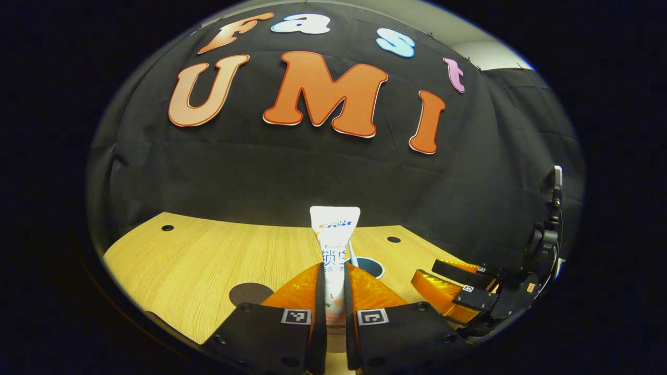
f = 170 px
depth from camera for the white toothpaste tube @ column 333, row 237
About 0.137 metres.
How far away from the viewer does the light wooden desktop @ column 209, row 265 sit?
About 0.304 metres.
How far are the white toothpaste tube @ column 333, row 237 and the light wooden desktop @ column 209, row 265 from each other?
About 0.404 metres.
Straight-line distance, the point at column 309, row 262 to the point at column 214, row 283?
About 0.278 metres.
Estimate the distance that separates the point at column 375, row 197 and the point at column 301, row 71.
About 0.610 metres.
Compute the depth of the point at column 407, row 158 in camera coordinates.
About 0.633 metres.
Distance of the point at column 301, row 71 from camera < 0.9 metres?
Yes.
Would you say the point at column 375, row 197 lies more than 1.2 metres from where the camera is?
No.
